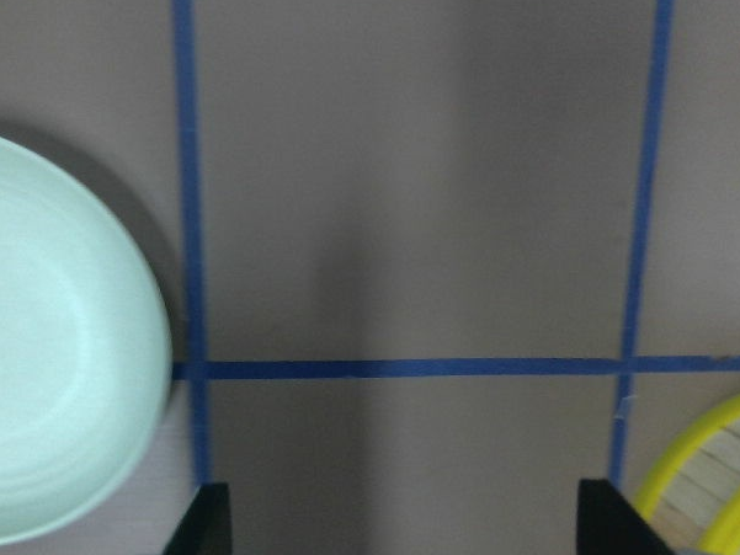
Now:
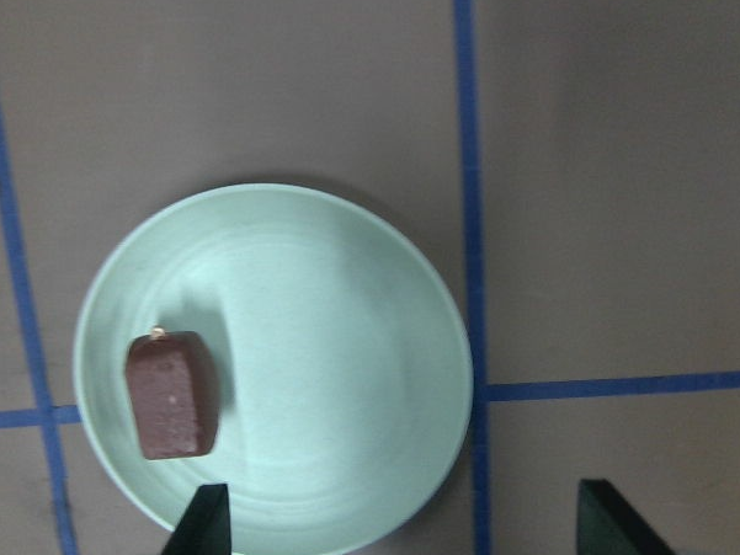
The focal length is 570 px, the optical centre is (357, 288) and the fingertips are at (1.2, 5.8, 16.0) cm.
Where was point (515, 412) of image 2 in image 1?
[236, 392]
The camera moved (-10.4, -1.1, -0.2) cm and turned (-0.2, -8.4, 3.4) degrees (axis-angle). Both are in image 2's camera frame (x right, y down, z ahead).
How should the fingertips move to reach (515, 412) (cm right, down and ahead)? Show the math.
Match in image 1: (236, 392)
Lens distortion: small
Without the rotation = (236, 392) rotated by (0.2, 8.4, -3.4) degrees = (327, 392)
Disparity in x = 327 - 515 = -188 px
Pixels from centre = 327 - 357 = -30 px
Depth = (focal length · move right - pixels from centre · move ahead) / disparity = (570 · (-10.4) - (-30) · (-0.2)) / (-188) = (-5928 - 6) / (-188) = -5934 / (-188) = 31.6 cm
Right of the camera = (x - centre x) · depth / focal length = (515 - 357) · 31.6 / 570 = 8.8 cm
Down from the camera = (y - centre y) · depth / focal length = (412 - 288) · 31.6 / 570 = 6.9 cm
From the fingertips = (right, down, depth) - fingertips = (8.8, 6.9, 31.6) - (1.2, 5.8, 16.0) = (7.6, 1.1, 15.6) cm
Would closing now pinch that exact spot? no
